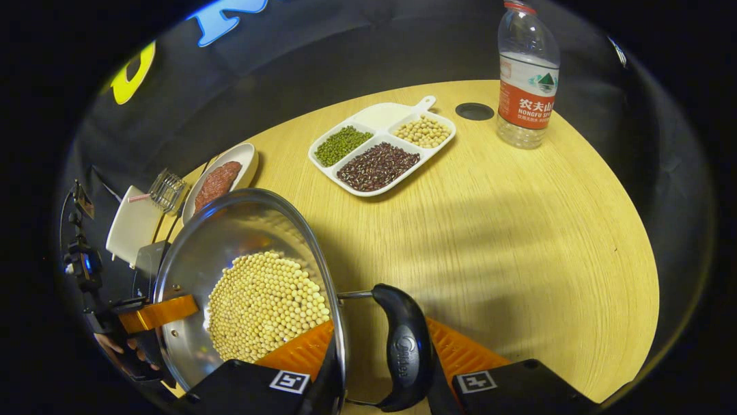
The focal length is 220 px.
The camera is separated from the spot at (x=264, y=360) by 3 inches.
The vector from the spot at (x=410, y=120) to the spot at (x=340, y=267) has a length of 9 inches.
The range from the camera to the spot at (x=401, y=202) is 8 inches.
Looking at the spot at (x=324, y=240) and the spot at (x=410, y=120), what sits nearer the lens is the spot at (x=324, y=240).
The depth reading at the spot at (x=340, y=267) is 7 inches.
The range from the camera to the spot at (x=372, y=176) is 9 inches.
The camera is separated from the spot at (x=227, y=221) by 8 inches.
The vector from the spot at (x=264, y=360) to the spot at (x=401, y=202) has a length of 7 inches.
